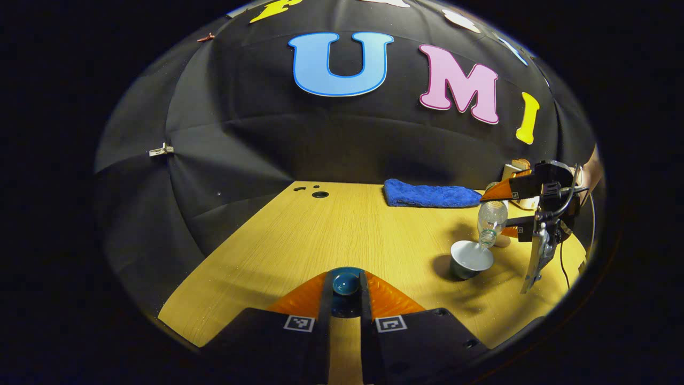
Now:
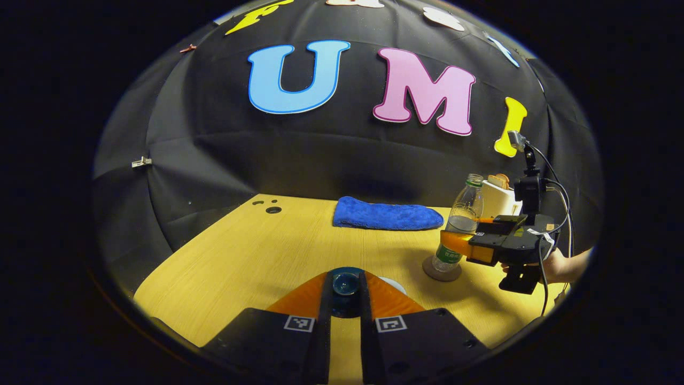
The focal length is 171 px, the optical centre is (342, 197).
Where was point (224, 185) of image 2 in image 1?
[258, 173]
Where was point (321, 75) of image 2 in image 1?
[370, 63]
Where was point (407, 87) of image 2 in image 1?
[446, 80]
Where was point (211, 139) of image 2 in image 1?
[245, 123]
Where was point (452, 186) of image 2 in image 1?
[483, 169]
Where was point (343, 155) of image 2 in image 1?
[391, 138]
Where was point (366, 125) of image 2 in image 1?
[413, 111]
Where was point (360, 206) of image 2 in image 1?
[407, 187]
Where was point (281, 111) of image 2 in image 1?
[333, 94]
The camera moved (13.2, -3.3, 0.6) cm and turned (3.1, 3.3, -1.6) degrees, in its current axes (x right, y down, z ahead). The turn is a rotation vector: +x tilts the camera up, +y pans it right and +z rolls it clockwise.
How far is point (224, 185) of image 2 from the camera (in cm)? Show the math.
In image 1: (258, 173)
Lens distortion: too large to triangulate
Depth ~ 57.3 cm
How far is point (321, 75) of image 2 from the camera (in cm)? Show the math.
In image 1: (370, 63)
Lens distortion: too large to triangulate
Depth ~ 37.6 cm
